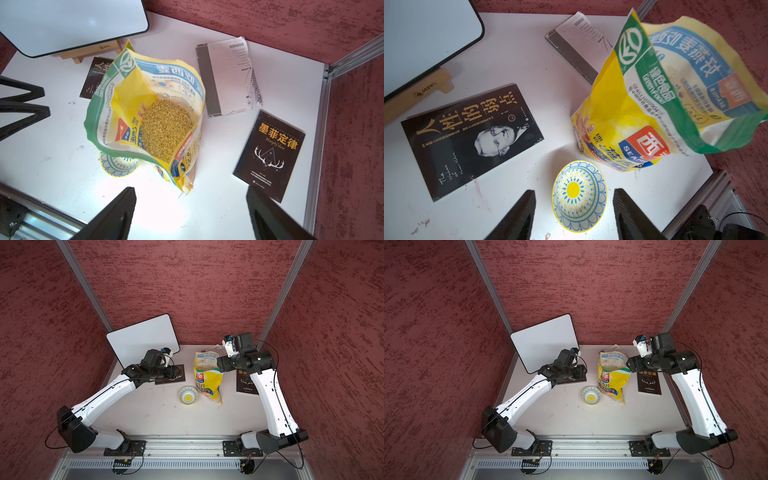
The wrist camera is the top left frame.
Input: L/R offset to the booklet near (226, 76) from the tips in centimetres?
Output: 12.2 cm to the right
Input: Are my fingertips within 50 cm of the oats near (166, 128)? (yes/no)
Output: Yes
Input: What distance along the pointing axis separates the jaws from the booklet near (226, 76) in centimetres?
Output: Approximately 41.0 cm
